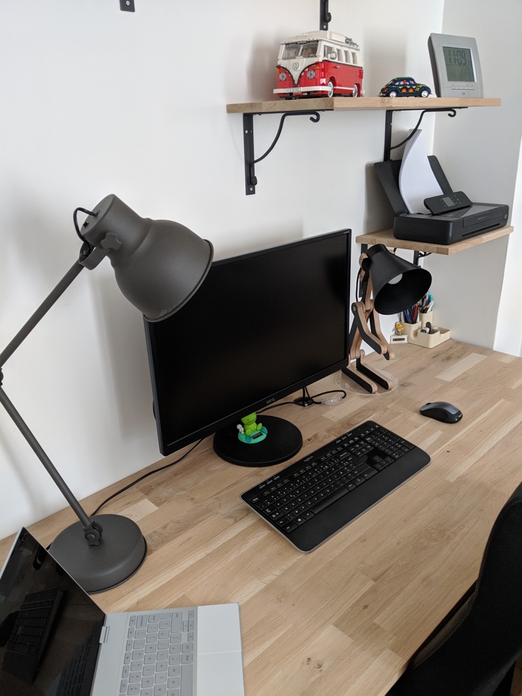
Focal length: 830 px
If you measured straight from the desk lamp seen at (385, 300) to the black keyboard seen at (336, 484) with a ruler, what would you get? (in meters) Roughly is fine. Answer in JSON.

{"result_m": 0.5}

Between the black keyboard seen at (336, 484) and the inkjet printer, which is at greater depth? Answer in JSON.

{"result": "inkjet printer"}

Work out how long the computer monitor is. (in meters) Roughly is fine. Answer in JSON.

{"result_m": 0.6}

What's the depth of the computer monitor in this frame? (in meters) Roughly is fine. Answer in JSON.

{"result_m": 1.7}

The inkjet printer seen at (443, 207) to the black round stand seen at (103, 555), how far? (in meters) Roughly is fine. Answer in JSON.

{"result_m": 1.2}

